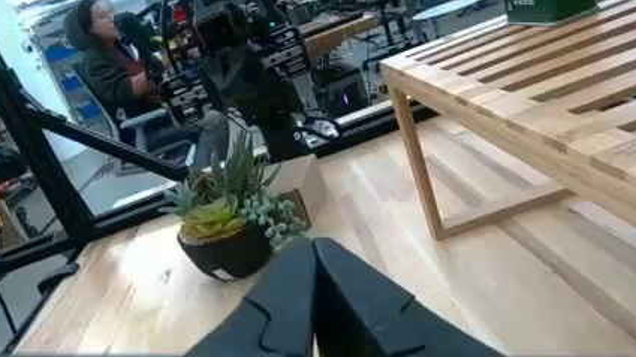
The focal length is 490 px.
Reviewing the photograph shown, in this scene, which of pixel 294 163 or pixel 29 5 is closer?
pixel 294 163

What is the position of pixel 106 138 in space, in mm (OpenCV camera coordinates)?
(-320, -61, 707)

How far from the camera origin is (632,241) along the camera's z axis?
1.197 ft

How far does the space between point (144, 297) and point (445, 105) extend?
1.298ft

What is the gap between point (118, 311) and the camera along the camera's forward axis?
0.510 metres

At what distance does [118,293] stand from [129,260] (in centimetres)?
8.3

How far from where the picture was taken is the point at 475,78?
27.3cm

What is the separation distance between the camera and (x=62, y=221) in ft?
2.368

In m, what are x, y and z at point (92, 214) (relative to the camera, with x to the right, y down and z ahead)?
(-0.371, 0.059, 0.761)

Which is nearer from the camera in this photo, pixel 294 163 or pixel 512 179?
pixel 512 179

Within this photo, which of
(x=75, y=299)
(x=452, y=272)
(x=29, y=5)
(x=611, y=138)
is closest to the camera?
(x=611, y=138)

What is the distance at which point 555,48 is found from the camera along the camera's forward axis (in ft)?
0.889

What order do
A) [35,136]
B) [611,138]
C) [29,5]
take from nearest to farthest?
[611,138]
[35,136]
[29,5]

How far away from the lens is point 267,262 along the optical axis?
0.497m

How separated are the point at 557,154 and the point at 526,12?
0.205 meters

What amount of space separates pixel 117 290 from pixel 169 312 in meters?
0.122

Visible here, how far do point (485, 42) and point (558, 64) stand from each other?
105 mm

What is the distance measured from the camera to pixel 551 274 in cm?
36.0

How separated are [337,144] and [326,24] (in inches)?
63.63

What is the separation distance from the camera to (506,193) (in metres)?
0.481

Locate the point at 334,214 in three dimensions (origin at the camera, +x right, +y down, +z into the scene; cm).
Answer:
(1.7, 4.1, 55.9)

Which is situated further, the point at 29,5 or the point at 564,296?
the point at 29,5

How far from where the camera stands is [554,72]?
9.51 inches
